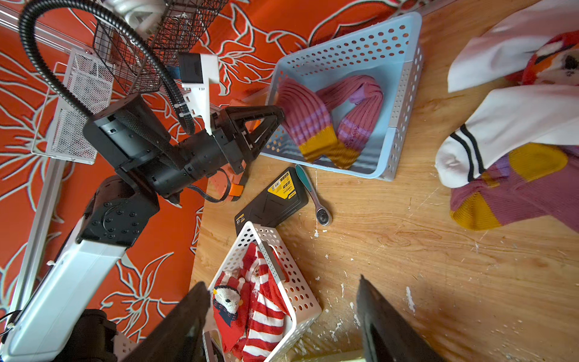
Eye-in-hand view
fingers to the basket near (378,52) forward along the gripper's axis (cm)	33.0
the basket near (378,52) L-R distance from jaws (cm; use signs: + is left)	-15.7
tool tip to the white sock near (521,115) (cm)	26.0
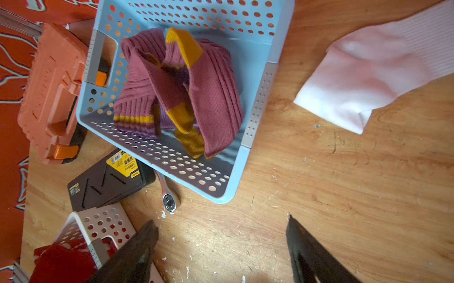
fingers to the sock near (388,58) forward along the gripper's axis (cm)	13.1
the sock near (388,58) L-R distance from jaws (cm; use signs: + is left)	-18.1
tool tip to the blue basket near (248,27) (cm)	22.6
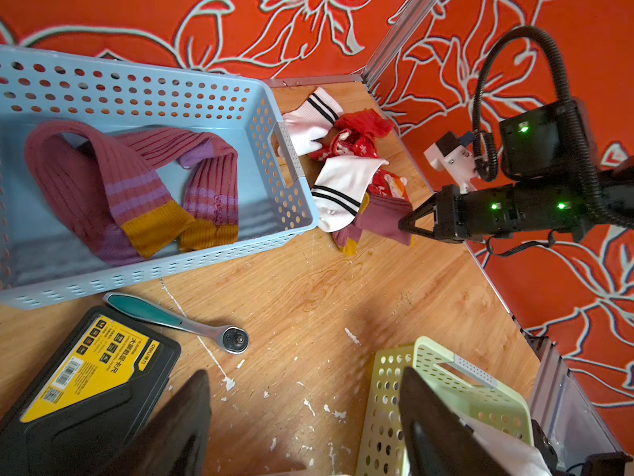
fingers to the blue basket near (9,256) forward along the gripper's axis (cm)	13.6
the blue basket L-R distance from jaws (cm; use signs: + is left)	25.7
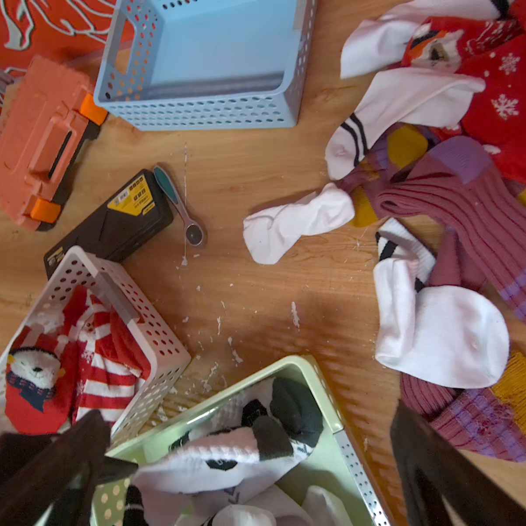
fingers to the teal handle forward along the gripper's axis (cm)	38.8
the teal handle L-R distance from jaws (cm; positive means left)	13.9
